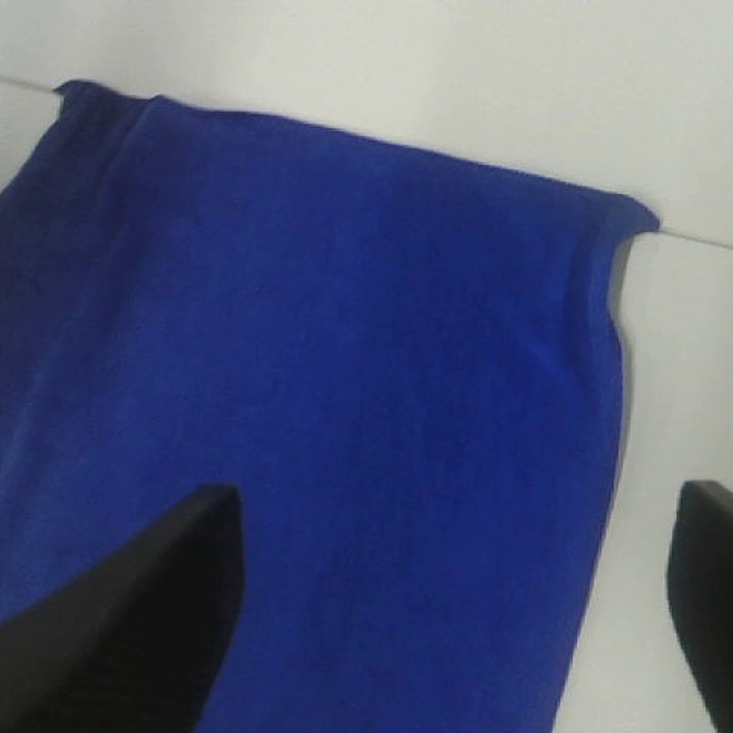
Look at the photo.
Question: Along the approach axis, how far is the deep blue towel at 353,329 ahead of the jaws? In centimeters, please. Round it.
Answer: 24

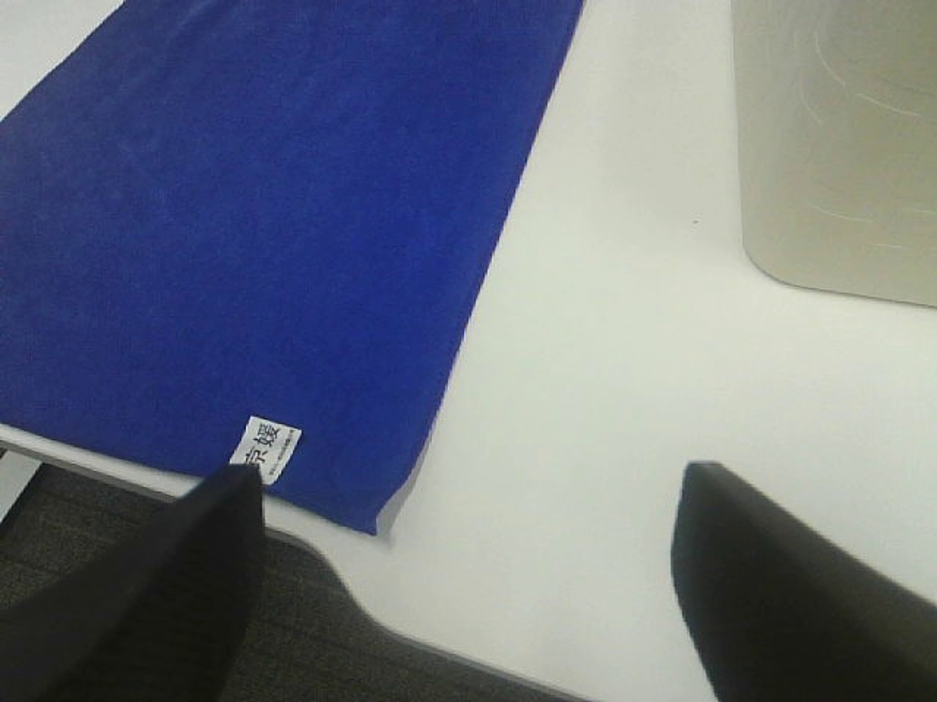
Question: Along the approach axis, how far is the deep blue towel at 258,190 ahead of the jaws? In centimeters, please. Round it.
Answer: 34

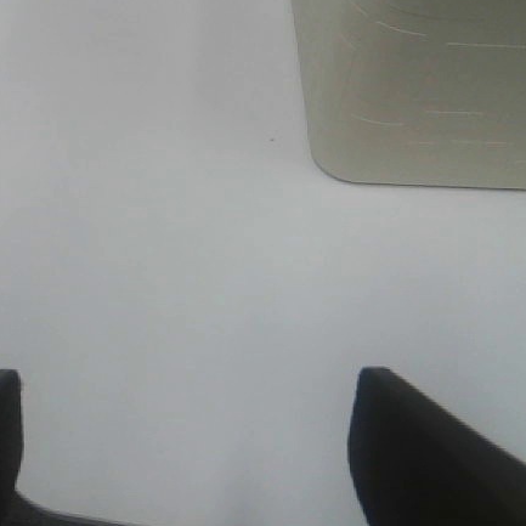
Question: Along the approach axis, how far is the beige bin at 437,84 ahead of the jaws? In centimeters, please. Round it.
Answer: 26

